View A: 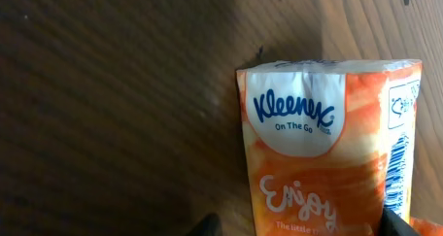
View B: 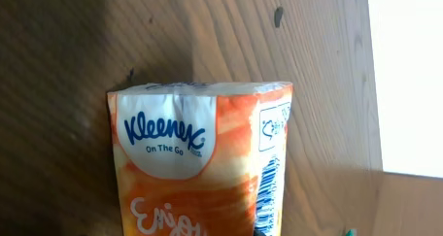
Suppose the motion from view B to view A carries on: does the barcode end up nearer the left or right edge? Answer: right
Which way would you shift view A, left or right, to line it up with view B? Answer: left
